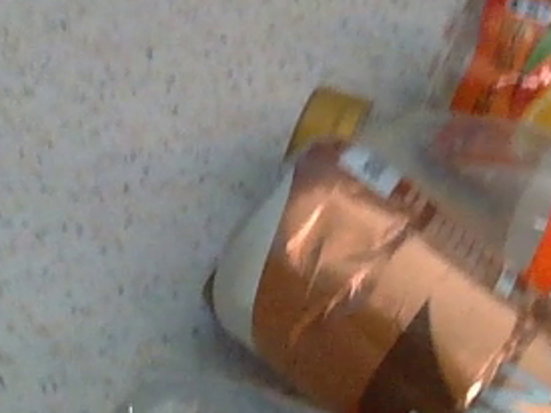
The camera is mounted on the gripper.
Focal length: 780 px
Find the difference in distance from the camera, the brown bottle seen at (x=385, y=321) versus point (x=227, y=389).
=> The brown bottle seen at (x=385, y=321) is 2.7 cm farther back.
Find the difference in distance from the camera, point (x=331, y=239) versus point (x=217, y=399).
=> Point (x=331, y=239) is 3.2 cm farther back.
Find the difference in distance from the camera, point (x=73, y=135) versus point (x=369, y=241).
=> Point (x=73, y=135) is 8.1 cm farther back.
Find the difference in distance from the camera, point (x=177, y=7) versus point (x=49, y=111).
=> Point (x=177, y=7) is 5.7 cm farther back.
